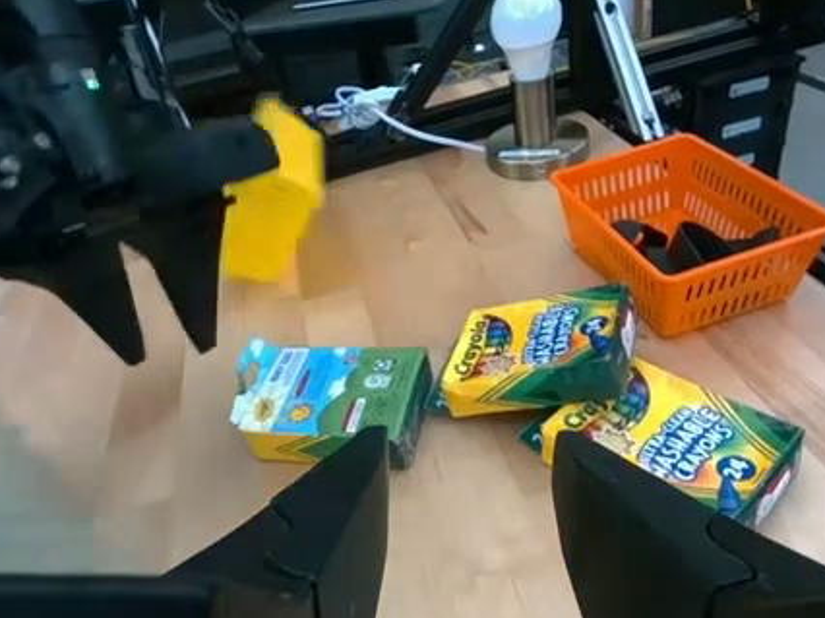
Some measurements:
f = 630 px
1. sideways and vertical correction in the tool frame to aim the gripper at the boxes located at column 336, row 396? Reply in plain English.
Move the gripper 5.2 cm to the left and 9.5 cm down.
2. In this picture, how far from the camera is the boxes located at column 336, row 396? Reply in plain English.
The camera is 35.8 cm from the boxes.
